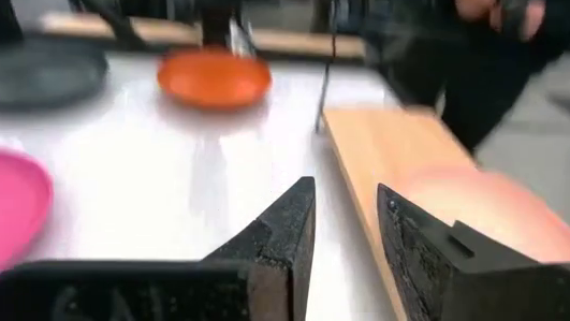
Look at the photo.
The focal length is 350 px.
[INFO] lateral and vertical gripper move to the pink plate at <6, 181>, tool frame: 12.8in left, 4.8in down
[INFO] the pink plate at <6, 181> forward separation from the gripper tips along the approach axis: 8.8in
